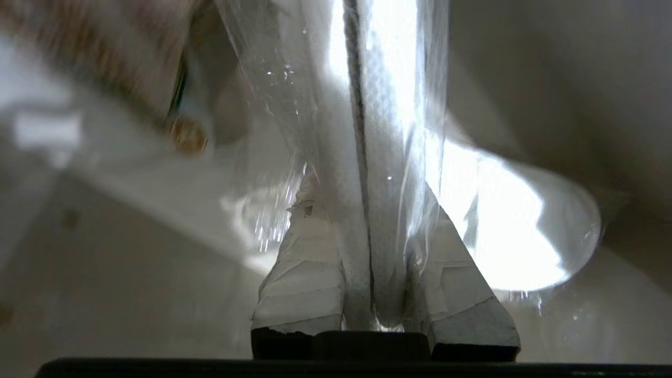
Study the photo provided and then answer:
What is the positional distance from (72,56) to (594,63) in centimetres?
31.6

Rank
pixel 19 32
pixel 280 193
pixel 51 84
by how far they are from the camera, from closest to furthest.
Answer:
pixel 19 32 → pixel 51 84 → pixel 280 193

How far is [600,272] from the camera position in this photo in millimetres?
330

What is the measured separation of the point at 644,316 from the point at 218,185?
1.203 feet

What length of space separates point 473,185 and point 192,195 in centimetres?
19.8

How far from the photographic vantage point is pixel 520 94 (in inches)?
10.35

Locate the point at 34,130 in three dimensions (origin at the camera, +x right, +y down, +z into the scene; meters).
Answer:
(-0.168, -0.034, 0.186)

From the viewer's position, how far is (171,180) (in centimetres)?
21.8

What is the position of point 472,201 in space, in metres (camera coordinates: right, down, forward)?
(0.099, 0.008, 0.252)

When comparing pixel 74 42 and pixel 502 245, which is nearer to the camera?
pixel 74 42

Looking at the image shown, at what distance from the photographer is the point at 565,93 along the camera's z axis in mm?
270

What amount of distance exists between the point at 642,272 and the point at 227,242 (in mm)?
363

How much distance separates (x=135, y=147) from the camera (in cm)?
20.3

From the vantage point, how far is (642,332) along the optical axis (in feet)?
0.940

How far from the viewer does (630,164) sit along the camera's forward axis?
0.963 ft

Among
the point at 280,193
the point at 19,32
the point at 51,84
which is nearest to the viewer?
the point at 19,32

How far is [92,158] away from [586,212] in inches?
14.46

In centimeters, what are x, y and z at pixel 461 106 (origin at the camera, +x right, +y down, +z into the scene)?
(9.2, -6.4, 25.5)

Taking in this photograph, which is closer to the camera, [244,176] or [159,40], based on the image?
[159,40]

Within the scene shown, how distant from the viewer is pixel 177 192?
22.2cm

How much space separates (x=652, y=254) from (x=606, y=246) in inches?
1.34

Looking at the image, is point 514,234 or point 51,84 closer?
point 51,84

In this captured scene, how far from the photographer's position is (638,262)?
31.2 cm
